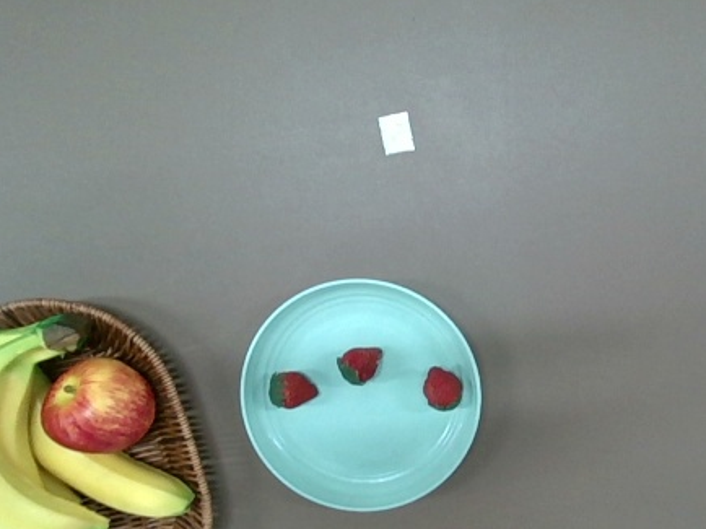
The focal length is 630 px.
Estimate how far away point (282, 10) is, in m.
0.487
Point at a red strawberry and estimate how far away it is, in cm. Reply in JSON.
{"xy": [443, 389], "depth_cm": 50.6}
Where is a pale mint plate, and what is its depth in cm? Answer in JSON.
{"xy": [366, 446], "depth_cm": 54.7}
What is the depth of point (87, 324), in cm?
49.8
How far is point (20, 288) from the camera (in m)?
0.524
